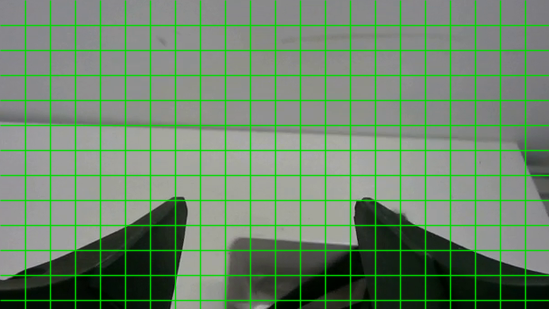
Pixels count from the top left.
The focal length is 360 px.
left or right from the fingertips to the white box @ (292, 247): Right
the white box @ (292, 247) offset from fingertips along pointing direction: 2.6 centimeters
